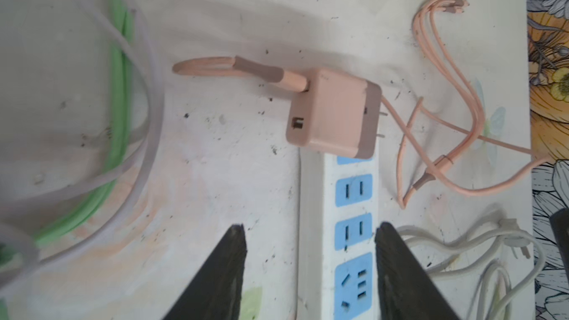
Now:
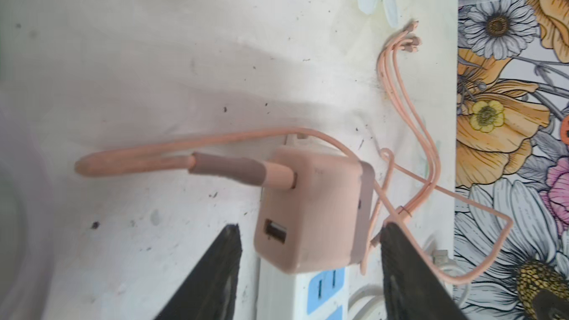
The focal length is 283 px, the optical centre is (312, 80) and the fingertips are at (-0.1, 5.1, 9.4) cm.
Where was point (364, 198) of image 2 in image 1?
[370, 107]
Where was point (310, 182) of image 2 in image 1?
[318, 84]
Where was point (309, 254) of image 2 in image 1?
[319, 134]
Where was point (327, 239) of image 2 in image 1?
[335, 129]
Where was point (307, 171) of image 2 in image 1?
[316, 77]
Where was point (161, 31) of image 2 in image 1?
out of view
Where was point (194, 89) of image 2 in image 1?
[243, 35]
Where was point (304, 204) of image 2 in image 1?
[315, 99]
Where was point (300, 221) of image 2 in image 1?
[312, 111]
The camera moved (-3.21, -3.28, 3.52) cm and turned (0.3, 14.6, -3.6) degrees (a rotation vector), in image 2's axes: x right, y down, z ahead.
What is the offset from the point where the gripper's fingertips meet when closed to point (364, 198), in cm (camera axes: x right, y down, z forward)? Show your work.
In image 1: (370, 107)
Lens distortion: small
With the camera's turn undone = (370, 107) rotated by (-0.3, -14.6, 3.6) degrees = (295, 109)
Shift in y = 109 − 198 = -89 px
Pixels from centre = 109 − 80 = 29 px
Depth = (focal length × move down − pixels from centre × move ahead) / shift = (283 × (-3.28) − 29 × 3.52) / (-89) = (-928.24 − 102.08) / (-89) = -1030.32 / (-89) = 11.6 cm
Right of the camera ≈ 2.2 cm
Down from the camera ≈ 4.5 cm
Offset = (right, down, depth) − fingertips = (2.2, 4.5, 11.6) − (-0.1, 5.1, 9.4) = (2.3, -0.6, 2.2) cm
Is that point where the fingertips would close? no
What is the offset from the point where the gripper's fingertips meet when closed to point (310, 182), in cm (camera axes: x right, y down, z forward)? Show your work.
In image 1: (318, 84)
Lens distortion: small
With the camera's turn undone = (318, 84) rotated by (-0.3, -14.6, 3.6) degrees = (244, 84)
Shift in y = 84 − 182 = -98 px
Pixels from centre = 84 − 80 = 4 px
Depth = (focal length × move down − pixels from centre × move ahead) / shift = (283 × (-3.28) − 4 × 3.52) / (-98) = (-928.24 − 14.08) / (-98) = -942.32 / (-98) = 9.6 cm
Right of the camera ≈ -0.1 cm
Down from the camera ≈ 3.2 cm
Offset = (right, down, depth) − fingertips = (-0.1, 3.2, 9.6) − (-0.1, 5.1, 9.4) = (0.0, -1.9, 0.2) cm
Is that point where the fingertips would close? maybe
